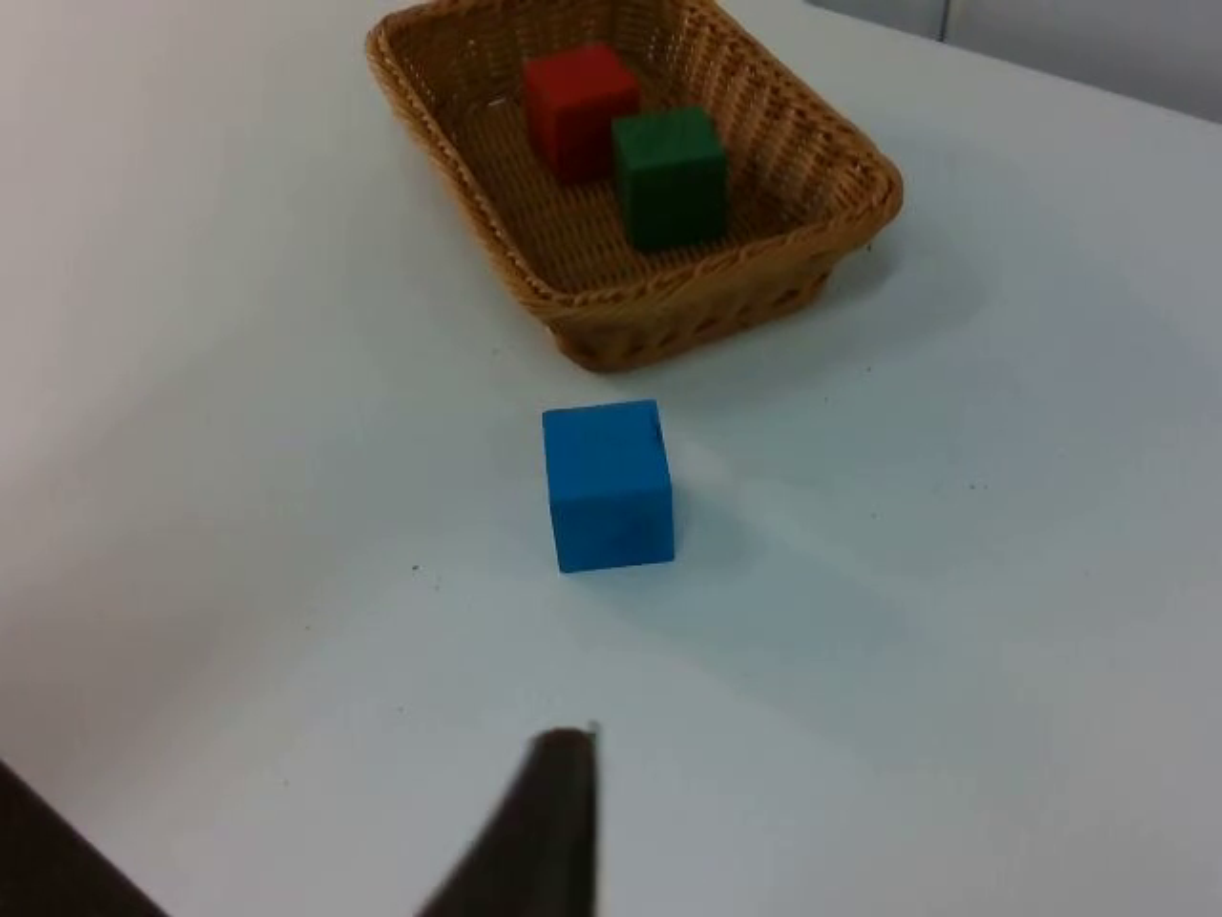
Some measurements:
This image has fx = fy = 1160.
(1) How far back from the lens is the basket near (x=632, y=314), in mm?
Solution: approximately 506 mm
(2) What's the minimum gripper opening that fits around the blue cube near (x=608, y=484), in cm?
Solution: approximately 4.8 cm
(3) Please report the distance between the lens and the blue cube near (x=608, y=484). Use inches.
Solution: approximately 17.8 in
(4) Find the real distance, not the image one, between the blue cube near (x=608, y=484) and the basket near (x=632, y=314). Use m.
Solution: approximately 0.093 m
